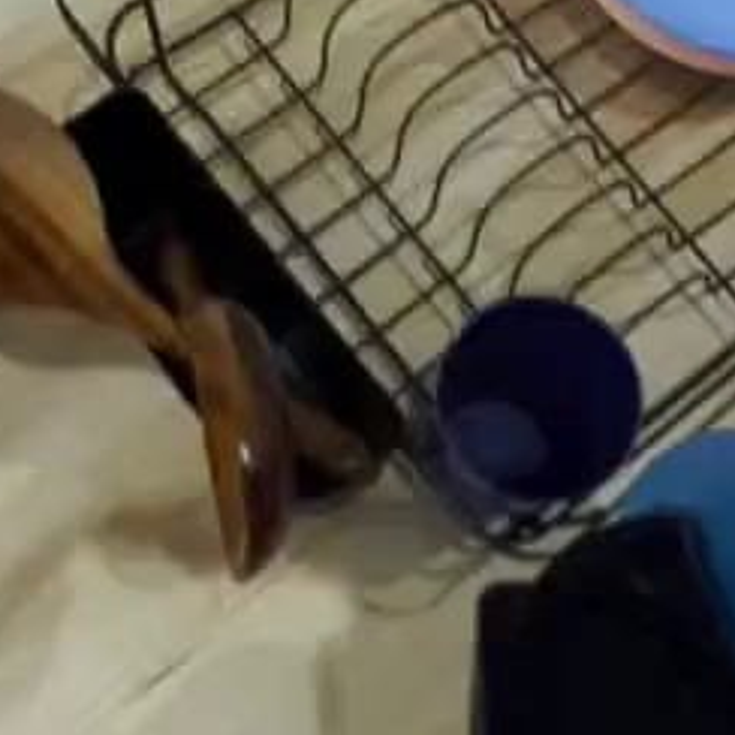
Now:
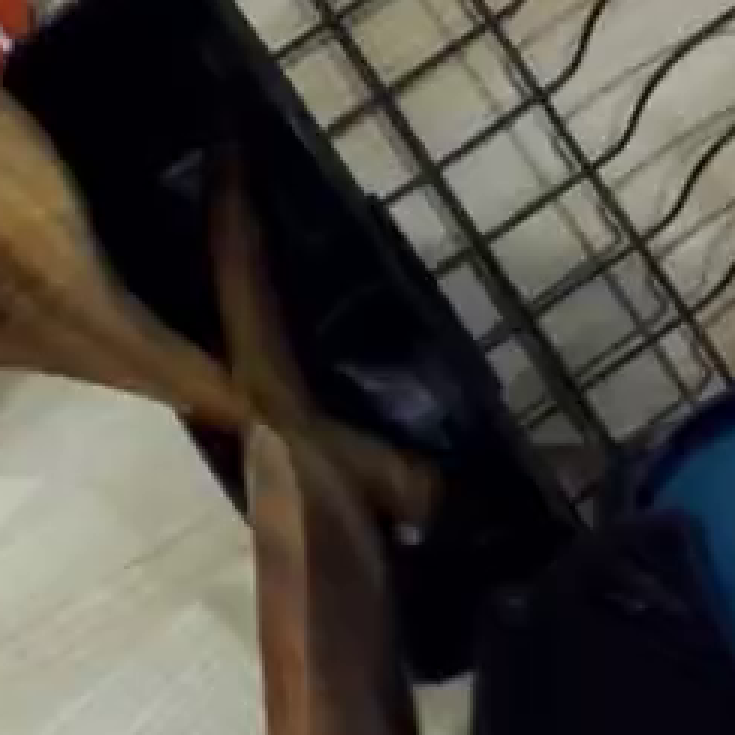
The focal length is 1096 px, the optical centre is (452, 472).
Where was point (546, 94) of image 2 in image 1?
[378, 184]
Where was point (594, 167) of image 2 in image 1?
[414, 232]
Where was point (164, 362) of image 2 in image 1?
[139, 307]
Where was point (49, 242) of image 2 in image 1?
[84, 225]
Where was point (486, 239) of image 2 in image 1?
[344, 284]
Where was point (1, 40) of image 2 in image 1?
hidden
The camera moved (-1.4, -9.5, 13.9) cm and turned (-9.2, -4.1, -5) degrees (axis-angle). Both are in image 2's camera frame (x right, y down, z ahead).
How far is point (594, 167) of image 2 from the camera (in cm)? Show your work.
Same point in image 1: (414, 232)
Lens distortion: small
With the camera's turn undone = (414, 232) rotated by (9.2, 4.1, 5) degrees = (523, 40)
Parallax in y = 40 − 167 = -127 px
Pixels from centre = 40 − 472 = -432 px
Depth = (focal length × move down − pixels from centre × move ahead) / parallax = (1096 × (-9.5) − (-432) × 13.9) / (-127) = (-10412 − (-6004.8)) / (-127) = -4407.2 / (-127) = 34.7 cm
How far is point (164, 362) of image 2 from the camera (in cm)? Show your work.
Same point in image 1: (139, 307)
Lens distortion: small
With the camera's turn undone = (139, 307) rotated by (9.2, 4.1, 5) degrees = (235, 101)
Parallax in y = 101 − 362 = -261 px
Pixels from centre = 101 − 472 = -371 px
Depth = (focal length × move down − pixels from centre × move ahead) / parallax = (1096 × (-9.5) − (-371) × 13.9) / (-261) = (-10412 − (-5156.9)) / (-261) = -5255.1 / (-261) = 20.1 cm
